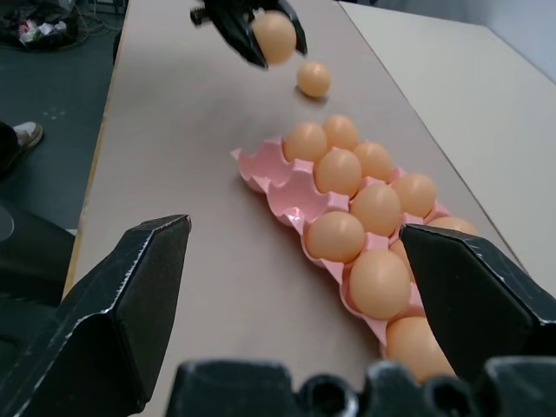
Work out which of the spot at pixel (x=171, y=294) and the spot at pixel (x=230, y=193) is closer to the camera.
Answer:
the spot at pixel (x=171, y=294)
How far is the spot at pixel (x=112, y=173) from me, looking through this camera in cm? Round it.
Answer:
29 centimetres
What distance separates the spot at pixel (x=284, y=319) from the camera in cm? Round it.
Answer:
24 centimetres
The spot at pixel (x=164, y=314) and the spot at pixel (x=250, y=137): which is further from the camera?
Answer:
the spot at pixel (x=250, y=137)
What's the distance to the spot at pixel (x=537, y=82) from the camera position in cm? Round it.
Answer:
65 centimetres
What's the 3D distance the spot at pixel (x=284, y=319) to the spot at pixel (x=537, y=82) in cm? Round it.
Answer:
71 centimetres
